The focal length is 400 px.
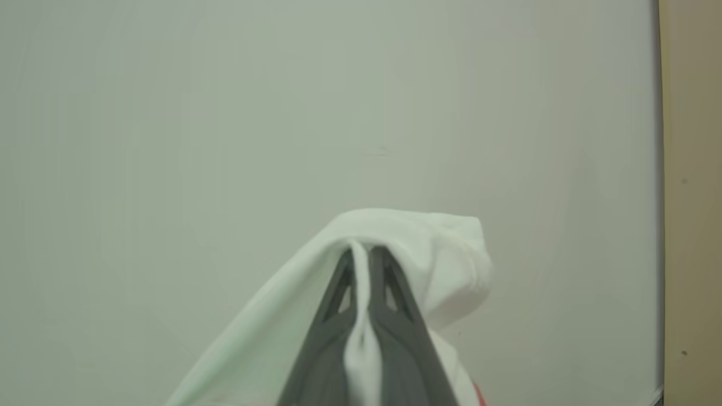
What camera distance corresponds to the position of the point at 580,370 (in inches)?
30.46

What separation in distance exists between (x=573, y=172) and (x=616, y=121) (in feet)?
0.61

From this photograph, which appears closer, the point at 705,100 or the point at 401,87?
the point at 401,87

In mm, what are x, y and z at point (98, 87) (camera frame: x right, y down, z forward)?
(-224, -99, 344)

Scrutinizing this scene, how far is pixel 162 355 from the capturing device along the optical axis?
1.223 ft

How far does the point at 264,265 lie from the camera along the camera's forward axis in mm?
408

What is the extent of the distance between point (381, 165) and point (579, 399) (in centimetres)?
70.0

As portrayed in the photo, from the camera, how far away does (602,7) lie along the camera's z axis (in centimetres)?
76.6

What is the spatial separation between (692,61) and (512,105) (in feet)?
1.72

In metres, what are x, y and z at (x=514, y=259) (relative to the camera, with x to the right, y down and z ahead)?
(0.243, 0.089, 0.618)

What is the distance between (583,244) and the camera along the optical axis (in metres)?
0.74

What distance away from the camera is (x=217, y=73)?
394mm

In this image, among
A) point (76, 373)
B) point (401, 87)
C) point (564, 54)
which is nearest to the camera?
point (76, 373)

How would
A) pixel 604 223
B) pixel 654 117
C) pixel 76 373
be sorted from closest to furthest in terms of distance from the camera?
pixel 76 373 → pixel 604 223 → pixel 654 117

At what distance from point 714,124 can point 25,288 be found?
3.828ft

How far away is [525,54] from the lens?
64.2 cm

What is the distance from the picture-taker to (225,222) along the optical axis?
1.300ft

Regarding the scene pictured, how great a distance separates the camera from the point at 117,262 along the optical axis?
0.35m

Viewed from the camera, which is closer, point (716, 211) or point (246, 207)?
point (246, 207)

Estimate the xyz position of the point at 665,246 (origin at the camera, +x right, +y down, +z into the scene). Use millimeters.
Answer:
(737, 103, 929)

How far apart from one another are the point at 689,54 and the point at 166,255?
1056mm

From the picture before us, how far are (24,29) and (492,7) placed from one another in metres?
0.55

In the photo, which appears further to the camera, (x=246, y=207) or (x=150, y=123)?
(x=246, y=207)
